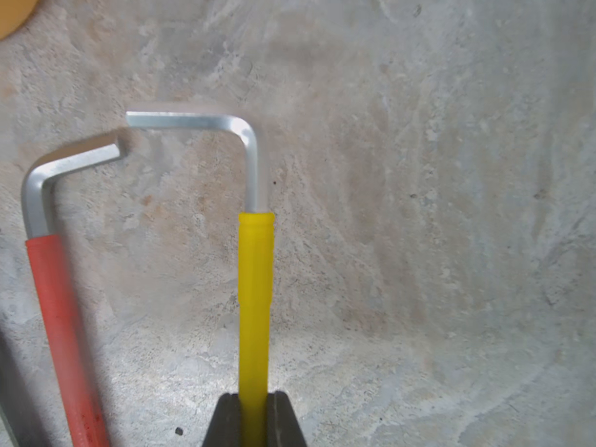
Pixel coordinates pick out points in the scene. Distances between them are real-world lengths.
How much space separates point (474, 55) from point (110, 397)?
0.230 meters

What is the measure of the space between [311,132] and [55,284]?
13.5cm

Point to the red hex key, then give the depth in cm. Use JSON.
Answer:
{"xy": [60, 315], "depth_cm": 13.8}

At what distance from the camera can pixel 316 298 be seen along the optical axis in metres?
0.159

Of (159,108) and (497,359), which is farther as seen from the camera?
(497,359)

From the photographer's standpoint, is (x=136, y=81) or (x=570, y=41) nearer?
(x=136, y=81)

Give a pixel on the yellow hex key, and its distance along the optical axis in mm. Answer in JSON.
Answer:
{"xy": [255, 290], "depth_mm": 100}

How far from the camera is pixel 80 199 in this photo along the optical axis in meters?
0.146

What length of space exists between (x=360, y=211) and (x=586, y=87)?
0.374 ft

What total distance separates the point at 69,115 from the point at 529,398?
25.0 centimetres

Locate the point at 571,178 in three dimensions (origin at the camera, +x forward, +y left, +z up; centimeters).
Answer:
(16.9, -12.3, 2.0)

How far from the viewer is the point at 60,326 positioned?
0.451ft

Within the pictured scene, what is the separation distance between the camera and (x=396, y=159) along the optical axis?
16.0 centimetres

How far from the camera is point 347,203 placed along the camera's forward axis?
15.9 centimetres

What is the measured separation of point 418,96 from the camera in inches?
6.31

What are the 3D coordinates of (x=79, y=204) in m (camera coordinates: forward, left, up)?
(0.146, 0.106, 0.009)

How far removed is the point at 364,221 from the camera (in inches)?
6.30

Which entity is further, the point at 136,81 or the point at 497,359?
the point at 497,359

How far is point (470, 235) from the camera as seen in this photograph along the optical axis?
16.5 cm
